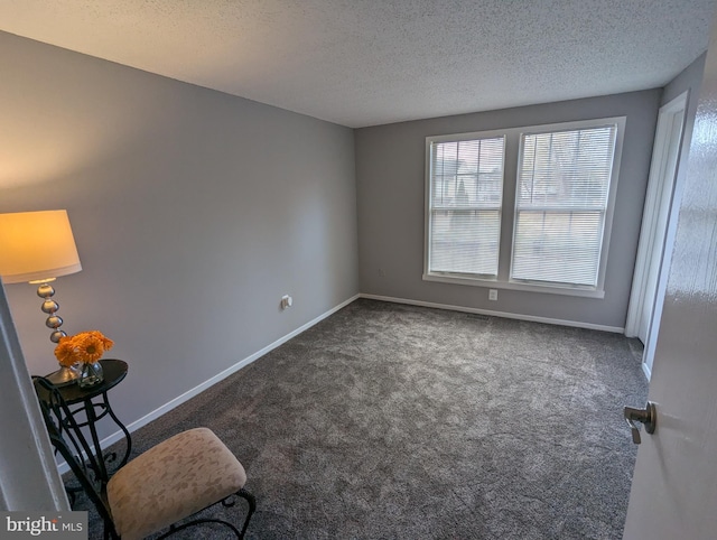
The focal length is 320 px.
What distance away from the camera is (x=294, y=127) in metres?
3.39

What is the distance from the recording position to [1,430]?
39 cm

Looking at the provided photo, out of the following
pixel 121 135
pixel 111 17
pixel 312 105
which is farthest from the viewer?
pixel 312 105

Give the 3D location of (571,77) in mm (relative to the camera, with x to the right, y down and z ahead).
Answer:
(1687, -1519, 2568)

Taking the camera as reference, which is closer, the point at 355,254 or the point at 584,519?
the point at 584,519

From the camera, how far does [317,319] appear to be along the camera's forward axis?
13.2 ft

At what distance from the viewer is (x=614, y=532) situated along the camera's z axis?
1.46m

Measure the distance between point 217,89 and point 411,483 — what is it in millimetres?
3031

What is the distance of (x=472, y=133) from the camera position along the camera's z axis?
12.2 feet

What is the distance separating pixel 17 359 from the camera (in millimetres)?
417

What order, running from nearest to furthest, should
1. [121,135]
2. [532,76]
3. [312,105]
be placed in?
[121,135] < [532,76] < [312,105]

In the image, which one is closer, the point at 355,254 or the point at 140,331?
the point at 140,331

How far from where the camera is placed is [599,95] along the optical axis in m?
3.07

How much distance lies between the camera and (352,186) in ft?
14.7

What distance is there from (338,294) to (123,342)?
2651 mm

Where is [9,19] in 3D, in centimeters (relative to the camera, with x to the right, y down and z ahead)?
(-159, -114, 148)

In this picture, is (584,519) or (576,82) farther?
(576,82)

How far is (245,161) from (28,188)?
148 cm

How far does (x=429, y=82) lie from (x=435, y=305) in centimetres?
272

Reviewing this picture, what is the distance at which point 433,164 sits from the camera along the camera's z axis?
4039mm

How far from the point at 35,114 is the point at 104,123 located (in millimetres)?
314

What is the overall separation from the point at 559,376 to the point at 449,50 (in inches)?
102

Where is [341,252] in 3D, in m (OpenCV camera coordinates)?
(-0.24, -0.24, 4.41)
